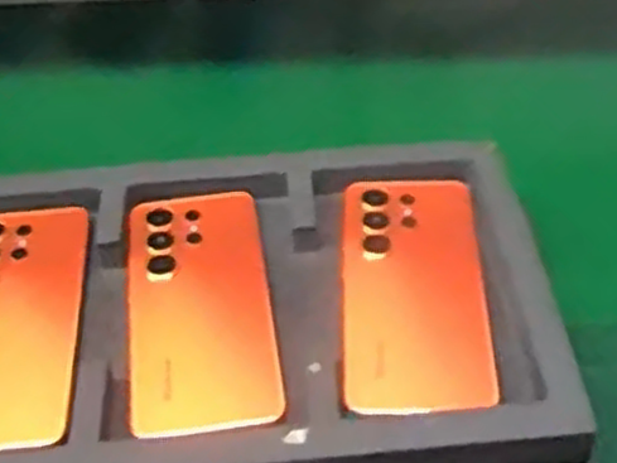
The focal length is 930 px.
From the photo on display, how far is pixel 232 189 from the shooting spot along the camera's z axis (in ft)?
1.915

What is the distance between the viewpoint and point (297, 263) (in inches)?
21.55

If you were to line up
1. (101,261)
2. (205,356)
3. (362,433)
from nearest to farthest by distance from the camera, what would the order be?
(362,433) < (205,356) < (101,261)

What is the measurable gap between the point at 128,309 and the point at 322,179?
0.148m

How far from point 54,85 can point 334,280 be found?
0.381 metres

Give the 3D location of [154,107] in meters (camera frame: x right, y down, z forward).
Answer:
(-0.131, -0.105, 0.785)

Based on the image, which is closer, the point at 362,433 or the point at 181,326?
the point at 362,433

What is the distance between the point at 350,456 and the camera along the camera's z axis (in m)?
0.438

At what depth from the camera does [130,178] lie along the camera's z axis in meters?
0.582

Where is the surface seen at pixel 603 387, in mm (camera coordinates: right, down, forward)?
(169, 90, 532)

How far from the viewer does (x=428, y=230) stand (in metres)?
0.551

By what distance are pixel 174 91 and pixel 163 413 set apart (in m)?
0.384

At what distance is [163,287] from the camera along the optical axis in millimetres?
531

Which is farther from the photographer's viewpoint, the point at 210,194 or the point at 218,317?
the point at 210,194

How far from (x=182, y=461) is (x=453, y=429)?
0.129m

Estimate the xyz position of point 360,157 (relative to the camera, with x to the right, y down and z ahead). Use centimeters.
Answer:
(3.3, -4.7, 58.5)

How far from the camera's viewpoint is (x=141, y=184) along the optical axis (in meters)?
0.579

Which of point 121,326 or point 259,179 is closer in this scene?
point 121,326

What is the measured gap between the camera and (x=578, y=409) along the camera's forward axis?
17.44 inches

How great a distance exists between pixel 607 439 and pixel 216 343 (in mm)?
221

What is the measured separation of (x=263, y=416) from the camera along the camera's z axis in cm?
46.0

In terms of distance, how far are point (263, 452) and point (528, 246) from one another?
20.1 centimetres

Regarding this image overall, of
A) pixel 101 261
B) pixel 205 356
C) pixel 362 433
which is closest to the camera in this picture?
pixel 362 433
